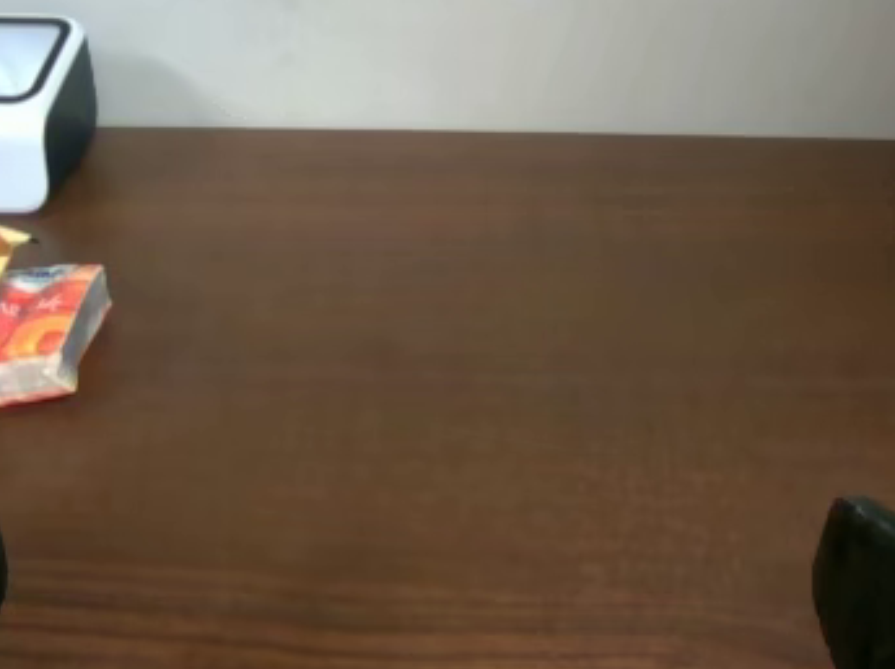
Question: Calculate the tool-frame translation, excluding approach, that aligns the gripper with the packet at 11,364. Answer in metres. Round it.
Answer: Left: 0.17 meters, down: 0.13 meters

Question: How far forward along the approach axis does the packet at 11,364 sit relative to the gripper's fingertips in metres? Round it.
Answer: 0.22 meters

